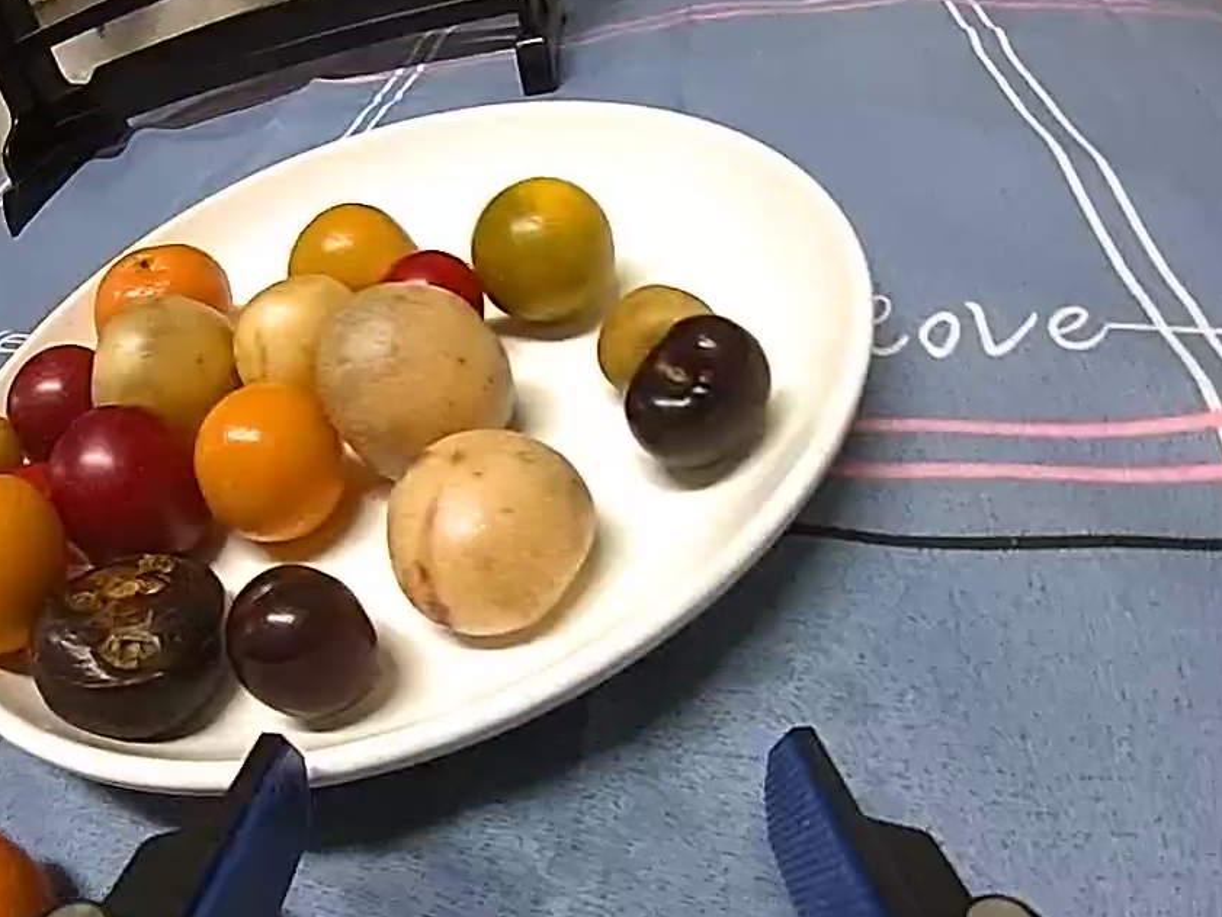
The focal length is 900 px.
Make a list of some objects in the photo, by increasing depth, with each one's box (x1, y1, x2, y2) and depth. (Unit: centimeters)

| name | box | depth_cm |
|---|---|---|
| dark purple fruit | [225, 564, 378, 721] | 14.8 |
| dark purple fruit | [31, 554, 225, 741] | 15.3 |
| beige round fruit | [387, 430, 596, 639] | 15.3 |
| dark purple fruit | [623, 314, 770, 469] | 17.0 |
| beige round fruit | [314, 283, 513, 478] | 18.1 |
| orange fruit | [193, 382, 344, 542] | 18.3 |
| beige round fruit | [597, 285, 712, 391] | 19.3 |
| beige round fruit | [234, 273, 352, 391] | 20.7 |
| beige round fruit | [92, 296, 238, 440] | 21.1 |
| beige round fruit | [471, 176, 615, 324] | 21.7 |
| orange fruit | [288, 203, 414, 292] | 23.6 |
| orange fruit | [93, 243, 232, 333] | 24.6 |

